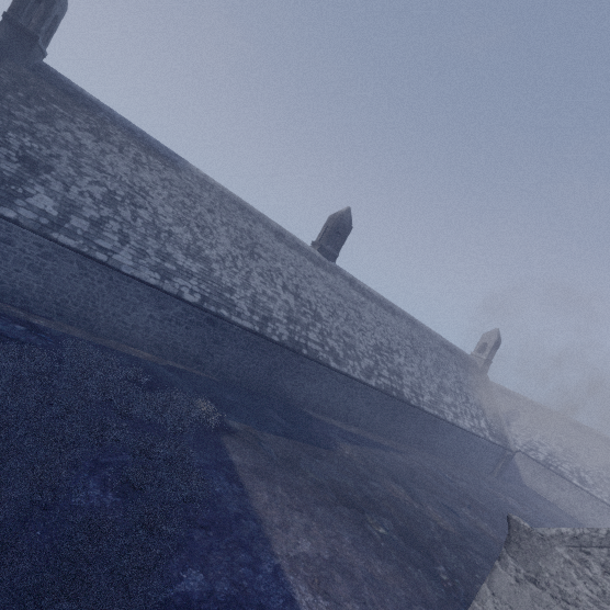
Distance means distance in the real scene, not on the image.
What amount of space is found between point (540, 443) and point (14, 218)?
163ft

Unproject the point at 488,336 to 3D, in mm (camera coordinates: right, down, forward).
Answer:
(19621, 3400, 37326)

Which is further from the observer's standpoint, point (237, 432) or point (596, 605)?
point (237, 432)

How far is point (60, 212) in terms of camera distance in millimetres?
13489

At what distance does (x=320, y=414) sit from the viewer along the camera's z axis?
2075 cm

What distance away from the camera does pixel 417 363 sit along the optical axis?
27.5 meters

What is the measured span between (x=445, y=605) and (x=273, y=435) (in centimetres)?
751

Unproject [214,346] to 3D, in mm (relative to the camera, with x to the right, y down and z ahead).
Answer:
(-4315, 1991, 16717)

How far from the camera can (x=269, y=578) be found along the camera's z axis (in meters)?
6.84

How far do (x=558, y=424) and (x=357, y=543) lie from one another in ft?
145

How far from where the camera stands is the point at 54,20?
16.6m

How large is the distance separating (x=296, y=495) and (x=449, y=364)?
25073 millimetres

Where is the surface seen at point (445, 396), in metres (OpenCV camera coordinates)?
(11.39, 7.44, 28.12)

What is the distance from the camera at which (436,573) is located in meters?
10.3

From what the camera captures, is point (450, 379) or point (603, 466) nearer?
point (450, 379)

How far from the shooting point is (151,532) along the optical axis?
619 cm

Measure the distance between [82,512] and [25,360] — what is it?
16.9 ft

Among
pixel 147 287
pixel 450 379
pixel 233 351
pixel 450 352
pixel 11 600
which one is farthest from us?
pixel 450 352

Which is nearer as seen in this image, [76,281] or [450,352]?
[76,281]

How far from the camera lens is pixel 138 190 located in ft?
54.6

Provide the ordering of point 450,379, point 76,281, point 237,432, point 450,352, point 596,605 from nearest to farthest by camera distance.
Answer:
point 596,605, point 237,432, point 76,281, point 450,379, point 450,352

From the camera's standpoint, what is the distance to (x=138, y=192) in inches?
653

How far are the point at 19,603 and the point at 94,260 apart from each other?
460 inches
